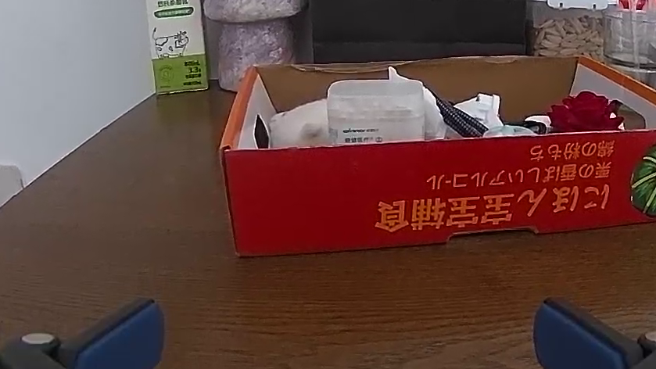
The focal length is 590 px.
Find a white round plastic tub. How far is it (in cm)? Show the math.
Location: (377, 113)
Endpoints: (328, 112), (425, 108)
Size in the image = √((425 - 328)² + (112 - 108)²) = 97 px
Actual size ≈ 6.5 cm
Depth = focal length × actual size / size in the image = 590 × 6.5 / 97 = 39.5 cm
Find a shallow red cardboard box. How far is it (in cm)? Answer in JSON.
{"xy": [465, 191], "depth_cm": 34.8}
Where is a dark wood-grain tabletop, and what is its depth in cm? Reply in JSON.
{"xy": [371, 324], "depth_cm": 29.1}
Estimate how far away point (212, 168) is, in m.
0.501
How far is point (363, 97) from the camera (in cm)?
39.1
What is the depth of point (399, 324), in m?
0.292
